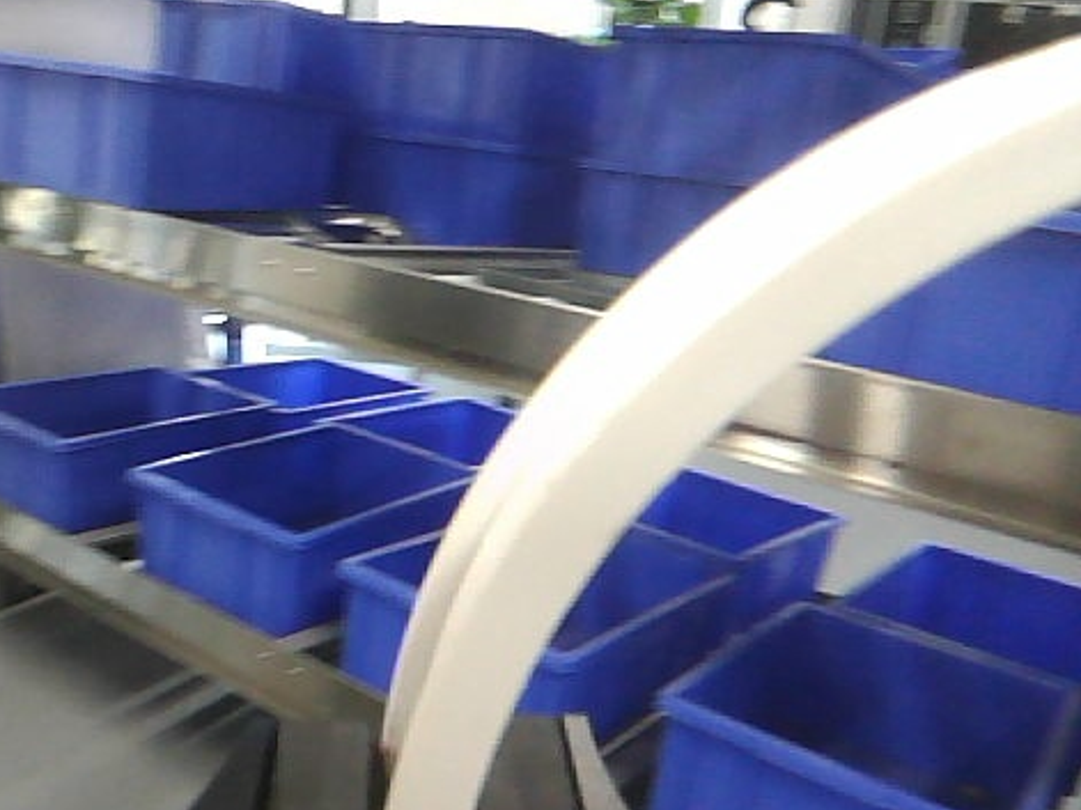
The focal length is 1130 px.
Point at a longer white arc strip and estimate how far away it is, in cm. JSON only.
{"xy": [1006, 143], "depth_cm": 7.6}
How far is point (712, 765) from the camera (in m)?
1.169
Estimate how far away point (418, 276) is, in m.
1.165
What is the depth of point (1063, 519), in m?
0.872
